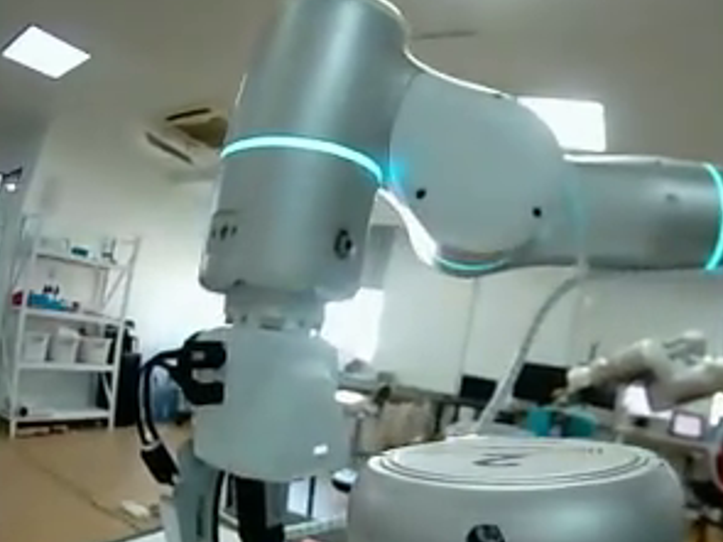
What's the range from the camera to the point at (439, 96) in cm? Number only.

29.6

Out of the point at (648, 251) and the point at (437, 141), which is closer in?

point at (437, 141)

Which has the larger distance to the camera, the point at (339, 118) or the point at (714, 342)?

point at (714, 342)

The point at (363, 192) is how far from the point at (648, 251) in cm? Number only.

21.8

